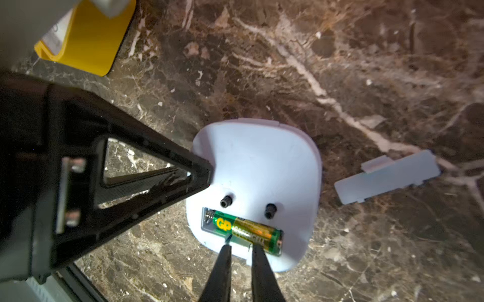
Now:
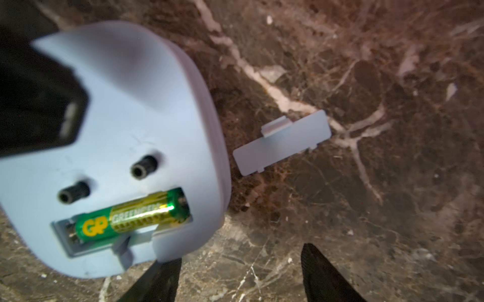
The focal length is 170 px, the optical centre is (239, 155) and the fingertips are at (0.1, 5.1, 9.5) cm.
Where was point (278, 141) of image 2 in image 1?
[379, 177]
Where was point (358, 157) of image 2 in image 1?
[479, 196]
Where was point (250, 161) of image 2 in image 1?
[350, 192]
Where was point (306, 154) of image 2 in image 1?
[411, 189]
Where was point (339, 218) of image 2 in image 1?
[457, 259]
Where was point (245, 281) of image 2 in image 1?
out of view
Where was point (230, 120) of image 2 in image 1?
[331, 158]
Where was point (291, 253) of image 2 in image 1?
[394, 286]
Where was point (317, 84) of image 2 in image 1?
[420, 128]
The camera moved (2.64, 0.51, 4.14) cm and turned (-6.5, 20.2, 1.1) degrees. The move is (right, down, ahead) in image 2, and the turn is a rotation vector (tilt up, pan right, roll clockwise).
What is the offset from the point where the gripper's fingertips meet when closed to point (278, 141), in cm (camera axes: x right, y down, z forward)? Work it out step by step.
Match in image 1: (379, 177)
Lens distortion: small
Without the rotation = (379, 177) rotated by (6.5, -20.2, -1.1) degrees = (298, 154)
Disparity in x = 298 − 278 = 20 px
Pixels from centre = 298 − 239 = 59 px
Depth = (focal length × move right − pixels from centre × move ahead) / disparity = (170 × 2.64 − 59 × 4.14) / 20 = (448.8 − 244.26) / 20 = 204.54 / 20 = 10.2 cm
Right of the camera = (x − centre x) × depth / focal length = (278 − 239) × 10.2 / 170 = 2.3 cm
Down from the camera = (y − centre y) × depth / focal length = (141 − 155) × 10.2 / 170 = -0.8 cm
From the fingertips = (right, down, depth) − fingertips = (2.3, -0.8, 10.2) − (0.1, 5.1, 9.5) = (2.2, -5.9, 0.7) cm
Between the fingers? no
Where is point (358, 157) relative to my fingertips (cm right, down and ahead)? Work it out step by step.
Match in image 1: (479, 196)
Lens distortion: small
Without the rotation = (479, 196) rotated by (6.5, -20.2, -1.1) degrees = (354, 164)
Disparity in y = 164 − 157 = 7 px, too small to triangulate
Estimated depth ≈ 10.4 cm
Right of the camera = (x − centre x) × depth / focal length = (358 − 239) × 10.4 / 170 = 7.3 cm
Down from the camera = (y − centre y) × depth / focal length = (157 − 155) × 10.4 / 170 = 0.1 cm
From the fingertips = (right, down, depth) − fingertips = (7.3, 0.1, 10.4) − (0.1, 5.1, 9.5) = (7.2, -5.0, 0.9) cm
Between the fingers? no
